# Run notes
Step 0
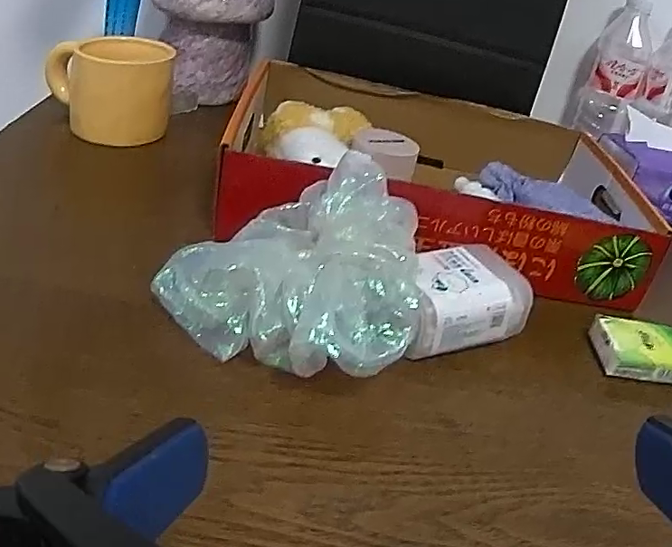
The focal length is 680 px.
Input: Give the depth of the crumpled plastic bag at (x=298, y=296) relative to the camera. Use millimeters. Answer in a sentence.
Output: The depth is 324 mm.
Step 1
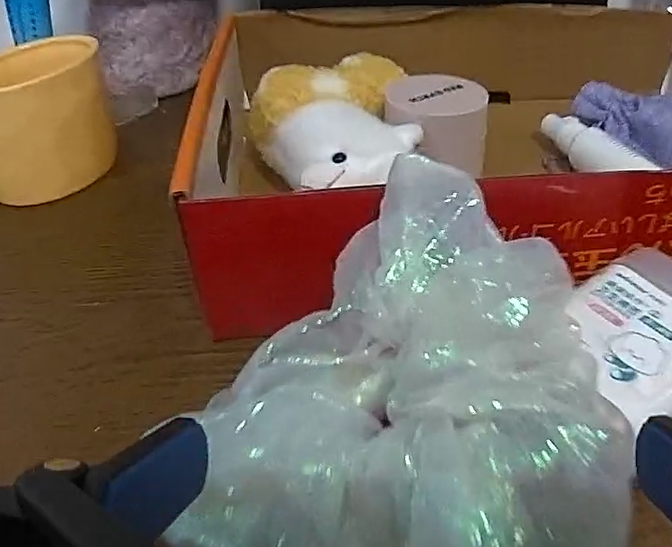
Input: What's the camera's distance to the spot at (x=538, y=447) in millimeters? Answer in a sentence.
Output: It's about 139 mm away.
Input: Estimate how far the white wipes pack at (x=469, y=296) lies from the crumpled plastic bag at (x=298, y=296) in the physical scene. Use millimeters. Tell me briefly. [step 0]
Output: About 111 mm, straight-line.
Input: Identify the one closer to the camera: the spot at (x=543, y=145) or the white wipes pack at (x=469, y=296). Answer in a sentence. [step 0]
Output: The closer one is the white wipes pack at (x=469, y=296).
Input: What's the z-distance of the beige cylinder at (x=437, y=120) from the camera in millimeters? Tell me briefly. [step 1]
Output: About 325 mm.
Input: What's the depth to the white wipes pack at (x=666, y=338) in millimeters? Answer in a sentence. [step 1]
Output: It's roughly 204 mm from the lens.
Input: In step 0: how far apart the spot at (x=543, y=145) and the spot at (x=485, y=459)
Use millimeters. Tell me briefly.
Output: approx 412 mm
